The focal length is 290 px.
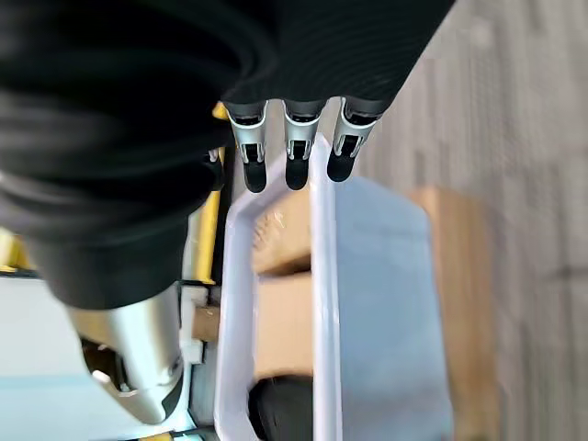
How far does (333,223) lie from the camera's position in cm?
31.0

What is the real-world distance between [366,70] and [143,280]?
0.241 feet

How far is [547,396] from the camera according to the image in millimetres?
469

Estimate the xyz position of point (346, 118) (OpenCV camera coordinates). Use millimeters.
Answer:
(29, -50, 125)

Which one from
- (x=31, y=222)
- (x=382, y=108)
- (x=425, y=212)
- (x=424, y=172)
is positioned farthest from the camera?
(x=424, y=172)

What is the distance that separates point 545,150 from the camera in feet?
1.569

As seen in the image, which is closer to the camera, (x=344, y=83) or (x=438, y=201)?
(x=344, y=83)

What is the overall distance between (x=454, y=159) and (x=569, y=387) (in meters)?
0.439

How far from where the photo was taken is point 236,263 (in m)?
0.642

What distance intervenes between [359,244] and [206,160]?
31.7 centimetres

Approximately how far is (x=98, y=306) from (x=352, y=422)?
334 millimetres

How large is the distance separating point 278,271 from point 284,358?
0.150 metres

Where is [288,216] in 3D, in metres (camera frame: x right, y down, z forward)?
(0.013, -0.030, 0.472)

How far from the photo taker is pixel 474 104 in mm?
576

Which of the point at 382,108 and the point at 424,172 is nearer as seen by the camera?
the point at 382,108

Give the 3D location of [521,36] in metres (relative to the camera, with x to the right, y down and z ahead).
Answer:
(0.425, -0.349, 0.504)

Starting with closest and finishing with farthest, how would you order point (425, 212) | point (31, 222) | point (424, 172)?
point (31, 222), point (425, 212), point (424, 172)

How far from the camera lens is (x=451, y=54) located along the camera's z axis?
2.019ft

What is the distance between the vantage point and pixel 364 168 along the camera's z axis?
843 millimetres

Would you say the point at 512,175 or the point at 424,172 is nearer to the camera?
the point at 512,175

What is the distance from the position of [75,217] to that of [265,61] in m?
0.047

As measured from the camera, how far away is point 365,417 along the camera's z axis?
0.331 m

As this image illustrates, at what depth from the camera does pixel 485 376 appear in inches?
20.23
